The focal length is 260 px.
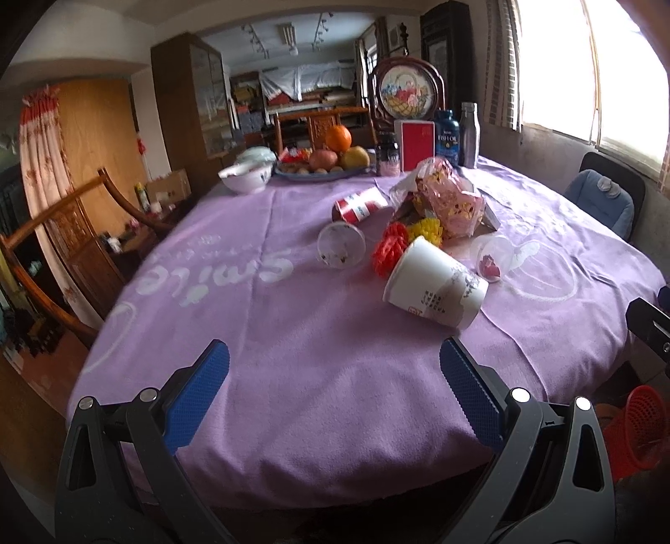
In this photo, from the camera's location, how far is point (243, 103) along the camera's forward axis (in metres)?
3.546

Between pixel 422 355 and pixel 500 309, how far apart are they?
0.300 feet

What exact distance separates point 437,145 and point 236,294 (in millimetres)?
648

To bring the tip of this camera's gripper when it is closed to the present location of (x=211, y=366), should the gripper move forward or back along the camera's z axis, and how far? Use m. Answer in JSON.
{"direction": "back", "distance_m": 0.039}

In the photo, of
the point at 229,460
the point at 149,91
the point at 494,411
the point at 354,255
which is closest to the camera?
the point at 494,411

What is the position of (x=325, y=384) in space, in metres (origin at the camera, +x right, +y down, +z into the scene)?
(-0.008, 0.097, 0.202)

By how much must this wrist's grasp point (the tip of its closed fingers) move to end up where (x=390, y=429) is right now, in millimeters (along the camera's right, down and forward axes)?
(40, 79, 26)

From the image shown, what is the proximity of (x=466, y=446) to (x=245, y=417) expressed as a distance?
174 mm

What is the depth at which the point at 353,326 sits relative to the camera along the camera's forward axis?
0.246 m

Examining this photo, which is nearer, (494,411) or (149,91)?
(494,411)

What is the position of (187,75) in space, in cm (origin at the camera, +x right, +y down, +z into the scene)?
(-139.3, -183.2, 161.2)

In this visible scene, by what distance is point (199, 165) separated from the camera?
2.038m

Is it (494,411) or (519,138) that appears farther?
(519,138)

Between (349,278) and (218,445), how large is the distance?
225mm

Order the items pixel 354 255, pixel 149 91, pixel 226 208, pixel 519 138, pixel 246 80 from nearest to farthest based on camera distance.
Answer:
pixel 354 255 < pixel 226 208 < pixel 519 138 < pixel 149 91 < pixel 246 80

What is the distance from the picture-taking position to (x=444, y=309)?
202 mm

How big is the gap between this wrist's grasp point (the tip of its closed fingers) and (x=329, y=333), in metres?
0.119

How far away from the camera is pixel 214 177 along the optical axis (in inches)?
84.90

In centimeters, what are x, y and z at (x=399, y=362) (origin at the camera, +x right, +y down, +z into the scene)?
(5.3, 7.7, 20.0)

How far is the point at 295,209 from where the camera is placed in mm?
499

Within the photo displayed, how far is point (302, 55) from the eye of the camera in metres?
3.254

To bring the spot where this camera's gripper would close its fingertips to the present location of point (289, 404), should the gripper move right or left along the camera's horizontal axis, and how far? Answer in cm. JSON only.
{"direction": "left", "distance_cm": 3.8}

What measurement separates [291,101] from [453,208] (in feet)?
14.498

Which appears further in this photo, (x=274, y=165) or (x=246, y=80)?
(x=246, y=80)

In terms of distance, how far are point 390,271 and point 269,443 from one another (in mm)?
206

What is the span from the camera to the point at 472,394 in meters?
0.076

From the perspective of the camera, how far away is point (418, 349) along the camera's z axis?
0.670ft
